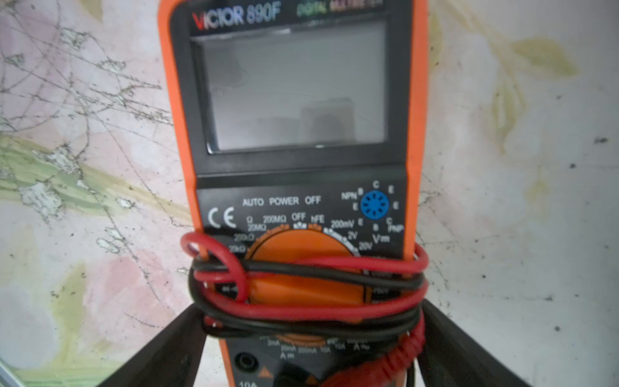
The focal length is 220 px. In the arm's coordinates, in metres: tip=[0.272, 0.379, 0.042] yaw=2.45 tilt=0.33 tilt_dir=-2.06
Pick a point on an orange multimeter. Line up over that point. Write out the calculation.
Orange multimeter: at (289, 164)
Going straight down, the gripper lands at: (307, 314)
Error right in the picture ~ -0.006 m
Error up in the picture ~ 0.062 m
Picture right, in the arm's axes = (cos(yaw), sin(yaw)) = (cos(2.45), sin(2.45)) = (-0.770, 0.638)
Picture up, in the arm's axes = (-sin(yaw), cos(yaw)) = (-0.638, -0.770)
Move = error right * picture right + error up * picture up = -0.006 * (-0.770, 0.638) + 0.062 * (-0.638, -0.770) = (-0.035, -0.052) m
Target = tip + move = (0.272, 0.379) + (-0.035, -0.052) = (0.237, 0.327) m
Length of the move = sqrt((-0.035)**2 + (-0.052)**2) = 0.063 m
Lined up before the move (within 0.02 m)? 0.063 >= 0.02, so no
